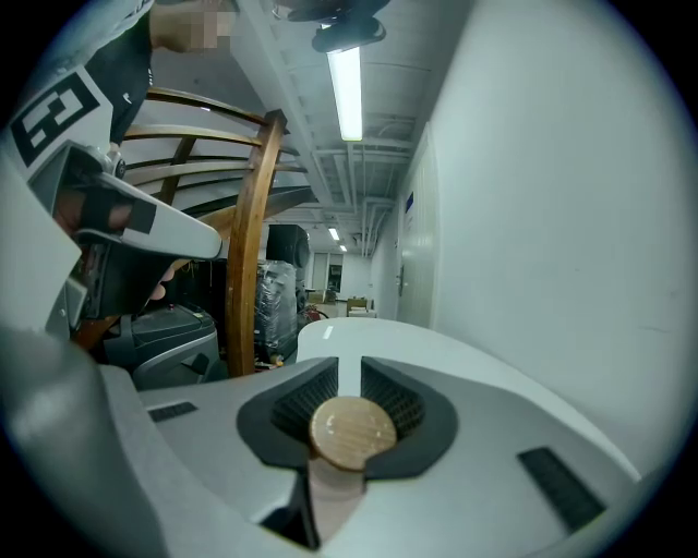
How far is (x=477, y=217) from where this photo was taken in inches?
19.07

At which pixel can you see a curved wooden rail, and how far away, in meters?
[250,240], 0.871 meters

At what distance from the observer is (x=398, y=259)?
1639 mm

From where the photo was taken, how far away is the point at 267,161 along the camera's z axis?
0.883 m

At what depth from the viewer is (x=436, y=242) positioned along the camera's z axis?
0.815 m

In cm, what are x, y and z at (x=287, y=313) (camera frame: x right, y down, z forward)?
(-57.7, 29.8, 145.0)

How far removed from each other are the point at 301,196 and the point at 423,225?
1418 mm

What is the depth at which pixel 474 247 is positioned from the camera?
50.4 centimetres

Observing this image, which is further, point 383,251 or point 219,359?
point 383,251

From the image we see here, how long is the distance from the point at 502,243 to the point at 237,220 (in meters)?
1.229

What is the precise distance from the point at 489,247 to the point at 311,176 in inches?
74.99

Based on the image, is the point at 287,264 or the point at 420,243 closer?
the point at 420,243

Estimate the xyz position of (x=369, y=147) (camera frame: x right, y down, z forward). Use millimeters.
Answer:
(165, -1182, 1242)

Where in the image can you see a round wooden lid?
(352,433)

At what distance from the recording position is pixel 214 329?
24.95 inches

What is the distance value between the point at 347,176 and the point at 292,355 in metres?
1.988

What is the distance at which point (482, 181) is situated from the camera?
43.0 centimetres

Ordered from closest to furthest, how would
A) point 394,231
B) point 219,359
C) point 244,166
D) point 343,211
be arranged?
point 219,359 < point 244,166 < point 394,231 < point 343,211

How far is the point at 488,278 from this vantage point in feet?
1.428
